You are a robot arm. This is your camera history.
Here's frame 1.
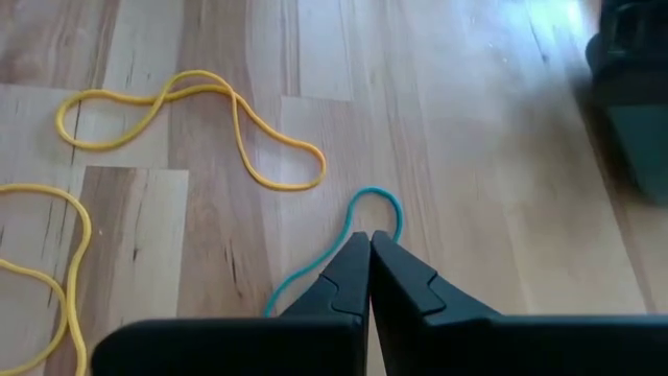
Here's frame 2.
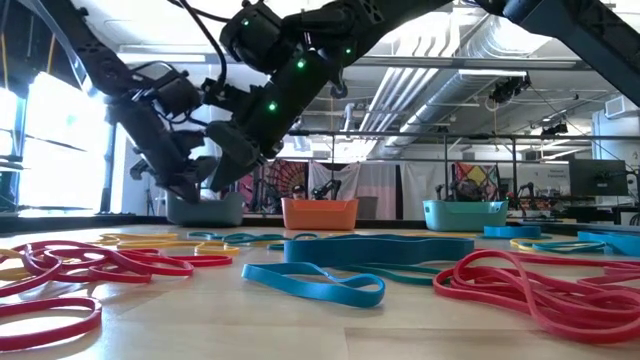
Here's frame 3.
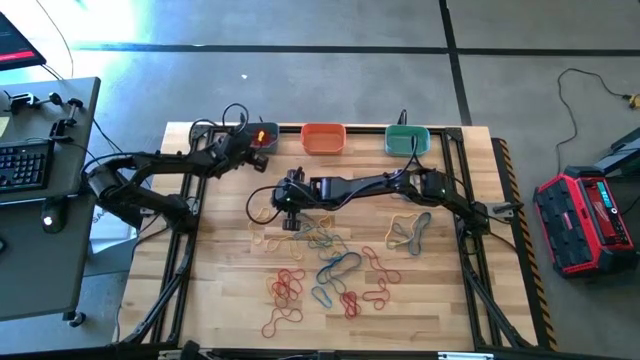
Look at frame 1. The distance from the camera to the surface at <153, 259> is one hundred forty-seven millimetres.
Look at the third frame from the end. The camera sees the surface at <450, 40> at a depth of two hundred forty-three millimetres.
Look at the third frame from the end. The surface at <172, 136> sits one hundred sixty-seven millimetres from the camera.
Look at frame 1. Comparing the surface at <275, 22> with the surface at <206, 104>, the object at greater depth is the surface at <275, 22>.
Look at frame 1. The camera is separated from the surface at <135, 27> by one hundred eighty-three millimetres.
